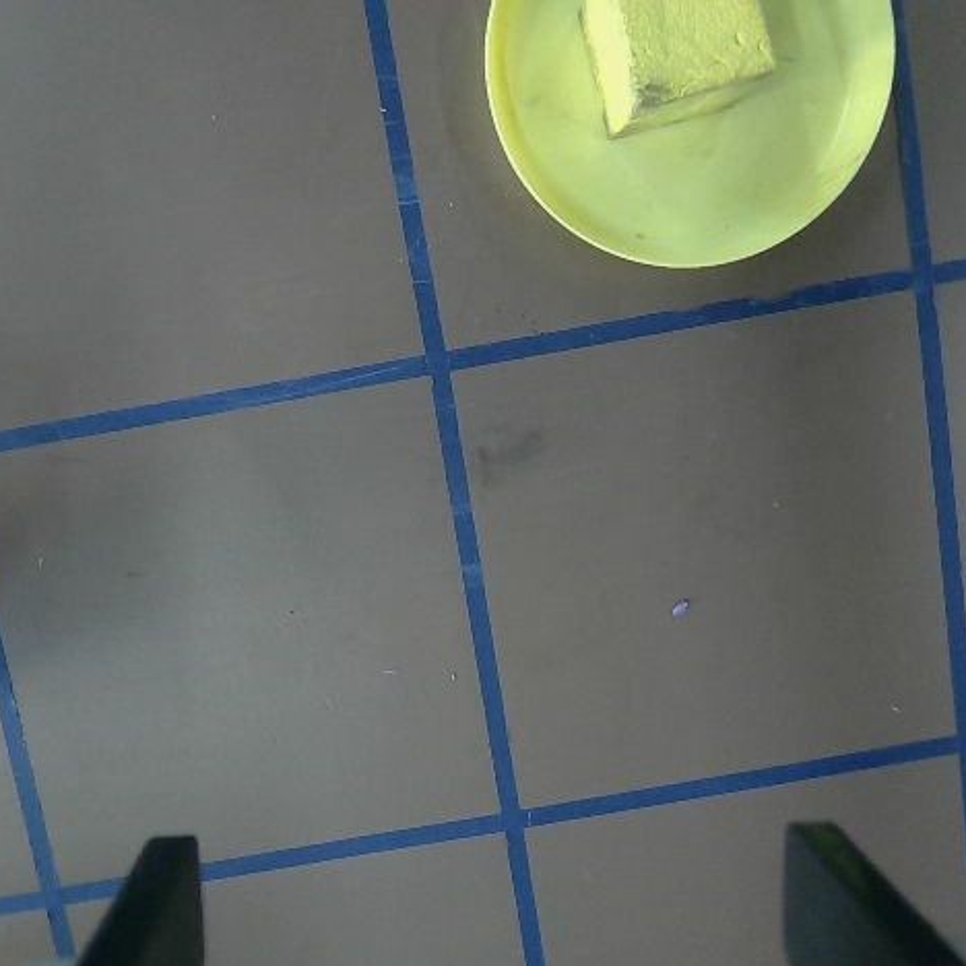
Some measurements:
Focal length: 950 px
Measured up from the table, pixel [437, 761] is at 0 centimeters.
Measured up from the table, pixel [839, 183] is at 2 centimeters.
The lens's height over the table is 47 centimeters.
